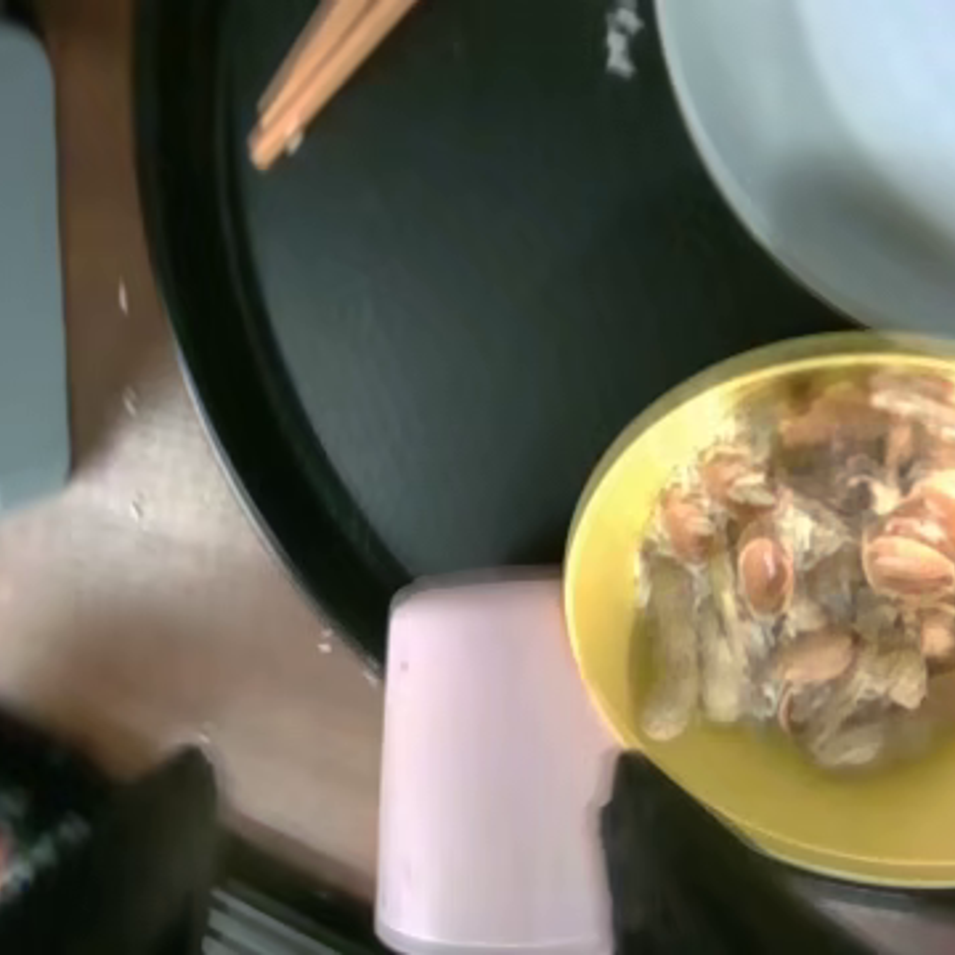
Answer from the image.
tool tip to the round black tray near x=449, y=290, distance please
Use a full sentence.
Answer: The round black tray near x=449, y=290 lies roughly 16.9 cm from the fingertips.
